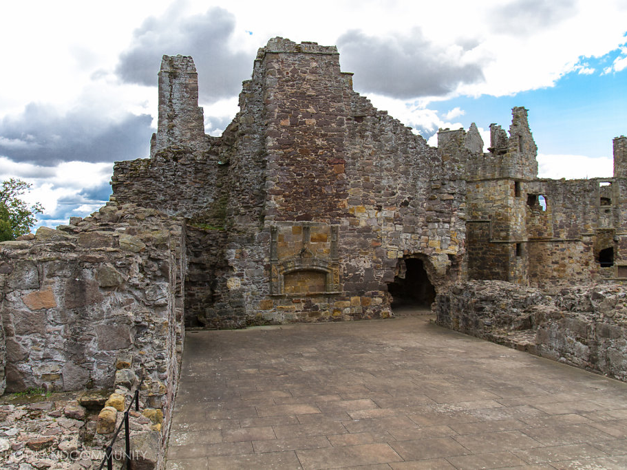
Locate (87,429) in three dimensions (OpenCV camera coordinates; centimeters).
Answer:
(-187, 160, 414)

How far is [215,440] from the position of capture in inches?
206

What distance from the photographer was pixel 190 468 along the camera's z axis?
4592mm

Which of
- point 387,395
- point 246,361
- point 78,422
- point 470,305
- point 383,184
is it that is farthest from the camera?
point 383,184

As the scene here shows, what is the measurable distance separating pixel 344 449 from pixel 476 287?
775 cm

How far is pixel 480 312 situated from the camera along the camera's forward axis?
11123mm

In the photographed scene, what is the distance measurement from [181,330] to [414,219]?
8019mm

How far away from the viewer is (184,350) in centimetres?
979

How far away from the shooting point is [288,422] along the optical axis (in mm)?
5744

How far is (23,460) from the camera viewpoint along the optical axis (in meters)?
3.67

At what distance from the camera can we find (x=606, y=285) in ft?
28.6

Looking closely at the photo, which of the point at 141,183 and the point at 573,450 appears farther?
the point at 141,183

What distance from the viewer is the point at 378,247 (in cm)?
1433

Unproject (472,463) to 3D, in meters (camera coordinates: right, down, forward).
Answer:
(1.49, 2.13, 4.66)

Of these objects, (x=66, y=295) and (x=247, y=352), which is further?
(x=247, y=352)

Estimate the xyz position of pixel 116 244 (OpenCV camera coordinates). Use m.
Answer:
(-2.16, 0.11, 5.49)

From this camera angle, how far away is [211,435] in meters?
5.36

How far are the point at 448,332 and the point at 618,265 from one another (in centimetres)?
1608

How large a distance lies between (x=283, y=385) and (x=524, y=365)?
13.4ft

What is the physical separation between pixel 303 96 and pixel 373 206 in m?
3.67

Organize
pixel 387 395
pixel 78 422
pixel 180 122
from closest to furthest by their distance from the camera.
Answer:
pixel 78 422 → pixel 387 395 → pixel 180 122

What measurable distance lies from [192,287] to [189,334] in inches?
68.6

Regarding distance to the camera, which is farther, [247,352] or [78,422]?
[247,352]
